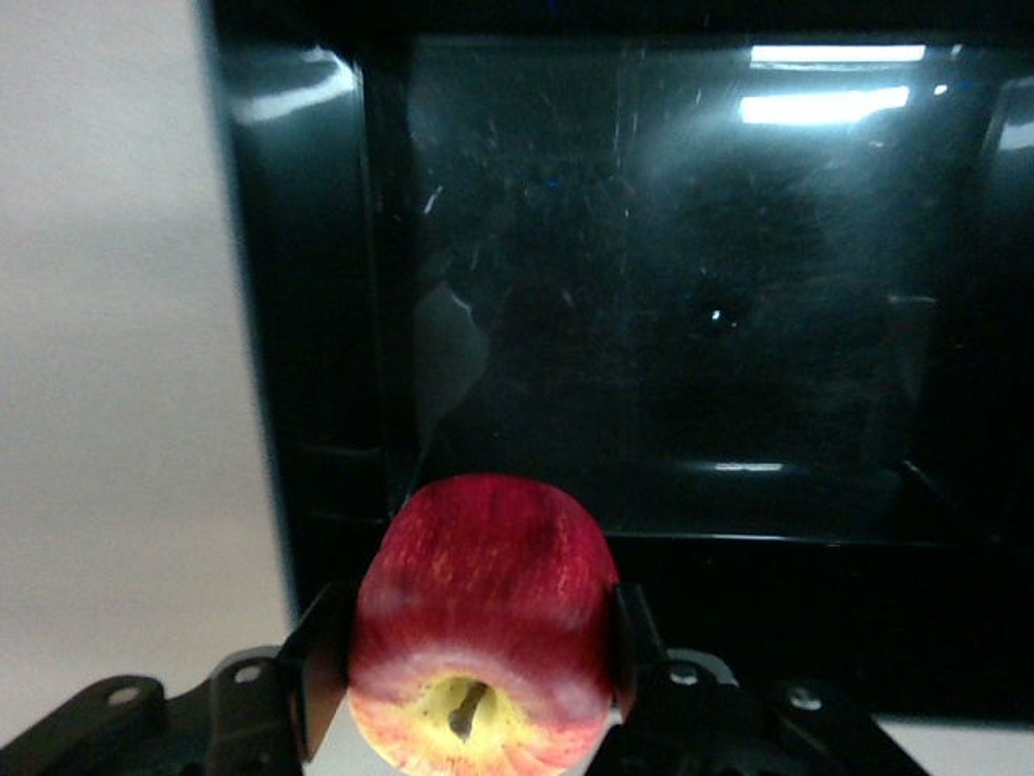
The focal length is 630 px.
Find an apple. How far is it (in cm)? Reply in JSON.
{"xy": [482, 678], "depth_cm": 12.9}
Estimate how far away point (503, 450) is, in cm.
30.3
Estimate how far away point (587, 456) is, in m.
0.301
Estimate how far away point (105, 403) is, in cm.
31.0
